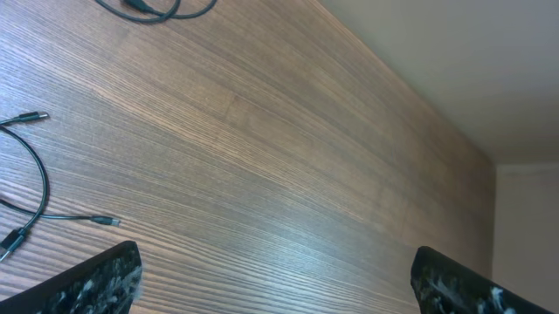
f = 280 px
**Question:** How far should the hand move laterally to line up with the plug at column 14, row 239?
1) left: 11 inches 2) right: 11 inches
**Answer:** 1)

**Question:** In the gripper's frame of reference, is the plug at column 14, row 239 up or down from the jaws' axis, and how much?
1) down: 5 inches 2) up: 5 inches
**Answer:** 1)

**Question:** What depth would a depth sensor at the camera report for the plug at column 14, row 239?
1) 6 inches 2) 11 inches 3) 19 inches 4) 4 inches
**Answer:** 2)

